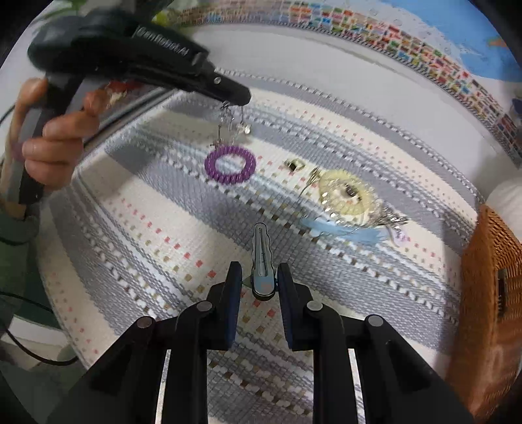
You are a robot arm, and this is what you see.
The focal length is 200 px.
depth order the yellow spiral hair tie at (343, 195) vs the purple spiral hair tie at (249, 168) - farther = purple spiral hair tie
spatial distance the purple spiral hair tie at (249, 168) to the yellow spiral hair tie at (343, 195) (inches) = 3.8
